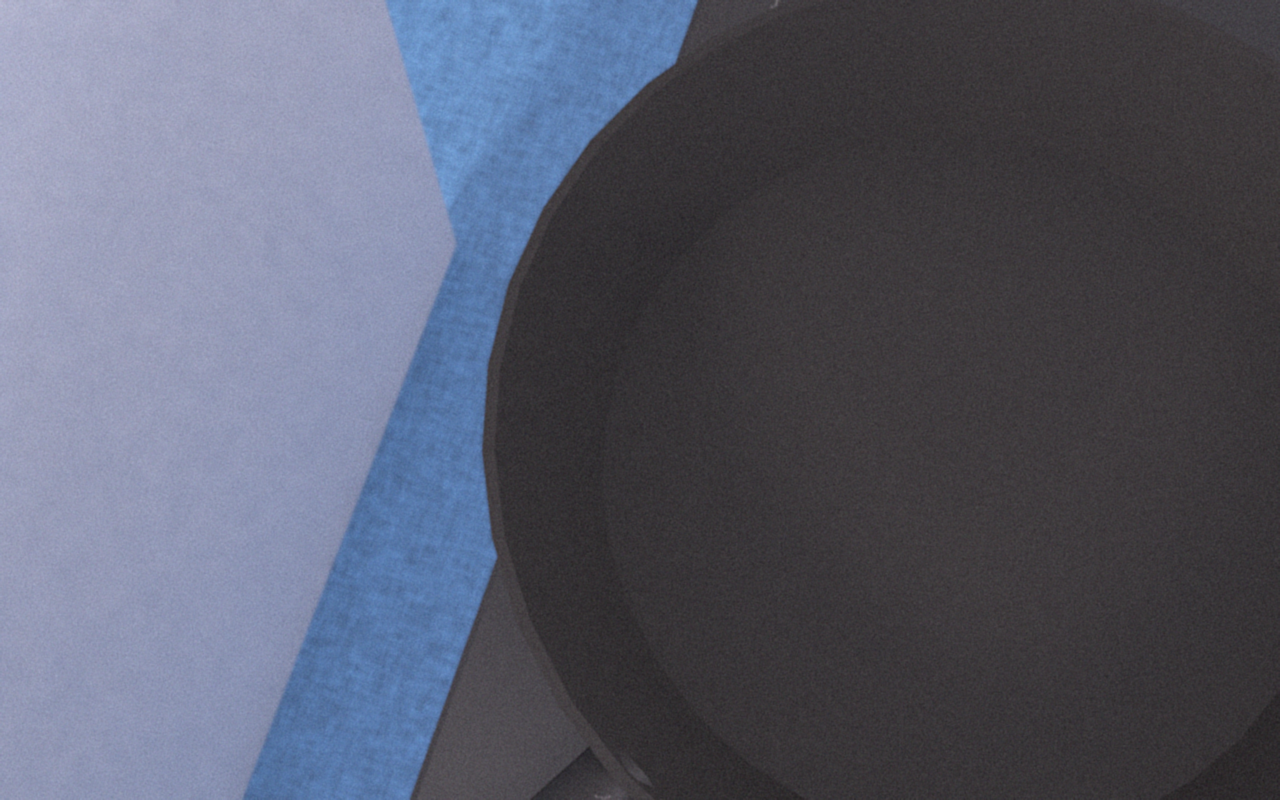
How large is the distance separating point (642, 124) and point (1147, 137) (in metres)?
0.135

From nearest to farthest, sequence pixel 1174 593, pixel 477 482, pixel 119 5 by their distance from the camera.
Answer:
pixel 1174 593
pixel 119 5
pixel 477 482

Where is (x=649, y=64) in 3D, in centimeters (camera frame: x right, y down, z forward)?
(0.7, -25.5, 134.3)

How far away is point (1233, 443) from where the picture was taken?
0.453 m

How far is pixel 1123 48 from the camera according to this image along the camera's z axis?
1.480 feet

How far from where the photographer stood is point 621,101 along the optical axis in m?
1.335

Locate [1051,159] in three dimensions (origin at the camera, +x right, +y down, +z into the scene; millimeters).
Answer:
(111, -65, 476)

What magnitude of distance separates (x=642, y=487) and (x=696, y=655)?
0.147ft

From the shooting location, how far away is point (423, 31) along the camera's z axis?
1352 millimetres

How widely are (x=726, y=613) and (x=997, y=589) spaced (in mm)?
68

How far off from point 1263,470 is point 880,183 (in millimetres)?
123

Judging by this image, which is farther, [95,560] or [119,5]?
[95,560]

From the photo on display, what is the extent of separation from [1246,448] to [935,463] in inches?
3.14

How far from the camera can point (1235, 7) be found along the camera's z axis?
19.39 inches

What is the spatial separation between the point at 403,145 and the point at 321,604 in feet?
1.119

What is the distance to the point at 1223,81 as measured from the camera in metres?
0.445

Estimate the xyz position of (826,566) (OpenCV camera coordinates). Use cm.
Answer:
(4.7, 4.2, 44.5)

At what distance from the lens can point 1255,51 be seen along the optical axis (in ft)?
1.441

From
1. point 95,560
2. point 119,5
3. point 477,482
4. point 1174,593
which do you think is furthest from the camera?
point 477,482

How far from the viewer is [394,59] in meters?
1.007

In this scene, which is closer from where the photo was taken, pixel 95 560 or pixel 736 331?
pixel 736 331

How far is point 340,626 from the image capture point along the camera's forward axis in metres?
1.225
